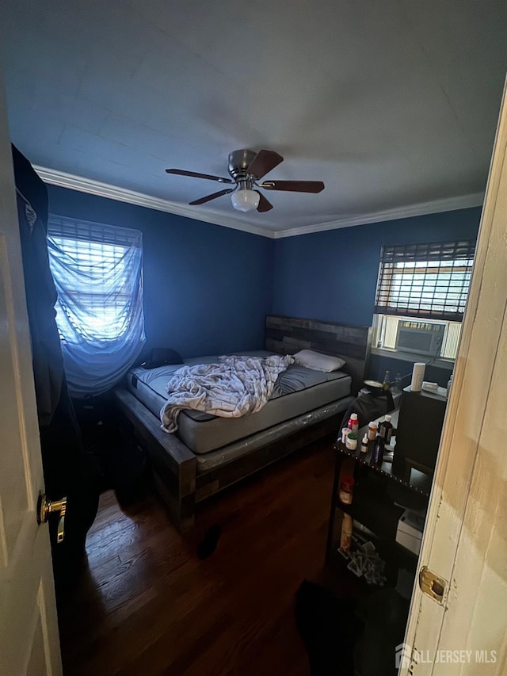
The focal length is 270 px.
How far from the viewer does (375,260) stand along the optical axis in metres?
3.13

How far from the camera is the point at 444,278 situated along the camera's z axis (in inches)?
104

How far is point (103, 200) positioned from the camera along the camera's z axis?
2670 mm

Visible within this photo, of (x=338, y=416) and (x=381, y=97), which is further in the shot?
(x=338, y=416)

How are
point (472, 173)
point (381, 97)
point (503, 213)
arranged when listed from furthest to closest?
point (472, 173) > point (381, 97) > point (503, 213)

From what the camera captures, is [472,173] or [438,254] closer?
[472,173]

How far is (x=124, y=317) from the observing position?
288cm

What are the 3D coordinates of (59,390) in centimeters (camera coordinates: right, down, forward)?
(-83, 22, 113)

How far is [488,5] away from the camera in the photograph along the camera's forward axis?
2.86ft

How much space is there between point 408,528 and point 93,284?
3.00m

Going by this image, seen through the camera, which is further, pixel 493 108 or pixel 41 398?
pixel 493 108

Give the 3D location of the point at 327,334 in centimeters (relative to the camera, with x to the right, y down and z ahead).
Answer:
(100, -5, 358)

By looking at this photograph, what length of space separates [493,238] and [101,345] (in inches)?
118

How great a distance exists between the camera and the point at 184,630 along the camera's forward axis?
126 cm

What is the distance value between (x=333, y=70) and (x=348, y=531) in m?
2.34

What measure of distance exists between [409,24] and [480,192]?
198 cm

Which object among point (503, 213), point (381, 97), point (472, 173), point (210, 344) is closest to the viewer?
point (503, 213)

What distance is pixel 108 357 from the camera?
2.77 m

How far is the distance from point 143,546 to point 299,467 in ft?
4.52

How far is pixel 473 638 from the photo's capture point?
1.61ft

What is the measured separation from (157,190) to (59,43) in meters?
1.61

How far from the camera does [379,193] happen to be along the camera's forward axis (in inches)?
97.8

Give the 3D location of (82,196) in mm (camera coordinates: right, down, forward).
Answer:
(-1643, -1357, 2553)
